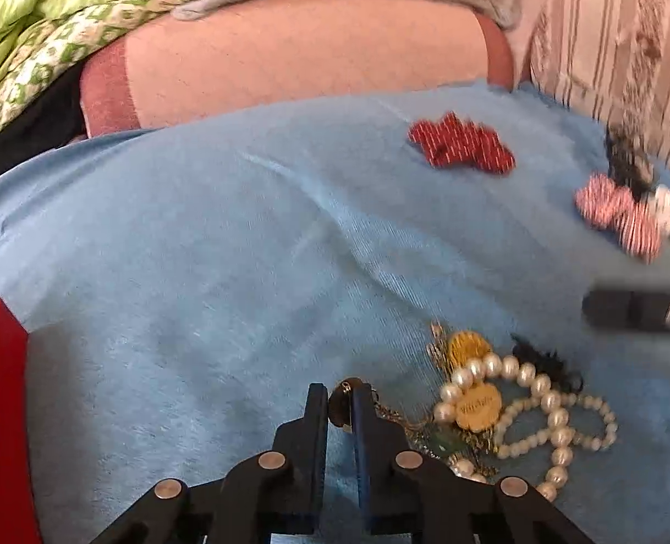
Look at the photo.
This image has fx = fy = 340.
The segment joining the spot at (363, 250) and the small round gold pendant at pixel (344, 399) has a length of 4 in.
The segment joining the spot at (522, 430) and the spot at (122, 394) has a length of 7 in.
The segment joining the spot at (553, 198) and the spot at (168, 407) has a length of 13 in.
The segment joining the spot at (246, 370) and the spot at (352, 79) has a length of 20 in.
The distance between the camera and the spot at (522, 430) comes out to 5 in.
The distance between the camera and the small round gold pendant at pixel (344, 399) comes out to 5 in.
The camera is separated from the spot at (122, 394) by 5 in.
